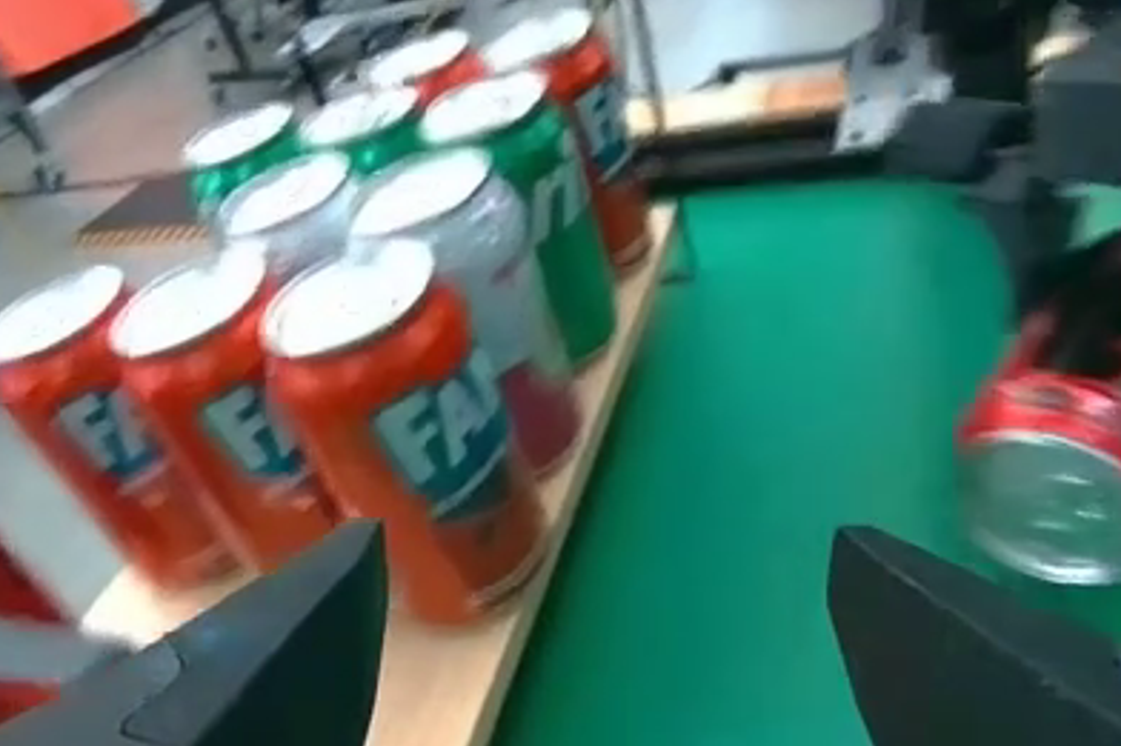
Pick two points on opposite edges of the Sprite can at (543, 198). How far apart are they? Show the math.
Real size ≈ 11.3 cm
Edge pixels: (467, 86), (613, 301)
Size in pixels = √((613 − 467)² + (301 − 86)²) = 260 px
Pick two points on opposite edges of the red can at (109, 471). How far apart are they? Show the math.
Real size ≈ 12.2 cm
Edge pixels: (39, 289), (153, 582)
Size in pixels = √((153 − 39)² + (582 − 289)²) = 314 px
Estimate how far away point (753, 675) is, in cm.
32.9
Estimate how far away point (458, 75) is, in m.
0.43
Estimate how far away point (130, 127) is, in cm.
422.1
